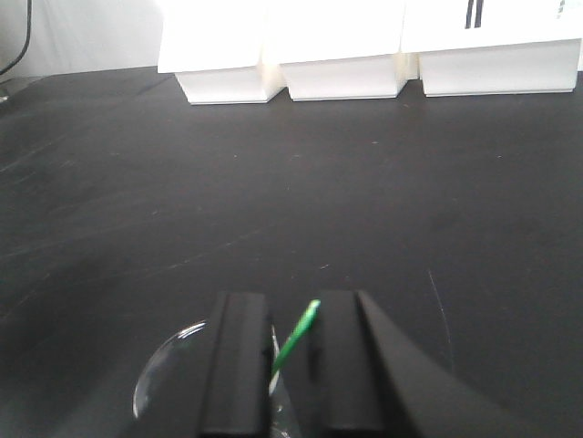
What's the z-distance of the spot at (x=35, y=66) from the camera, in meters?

1.069 m.

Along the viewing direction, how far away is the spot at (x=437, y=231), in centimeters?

27.9 cm.

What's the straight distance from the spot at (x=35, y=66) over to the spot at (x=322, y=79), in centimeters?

87.7 cm.

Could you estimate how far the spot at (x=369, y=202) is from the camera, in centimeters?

32.3 cm.

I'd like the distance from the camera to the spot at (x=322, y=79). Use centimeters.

49.8 cm.

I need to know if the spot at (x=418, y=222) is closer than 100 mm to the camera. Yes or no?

No.

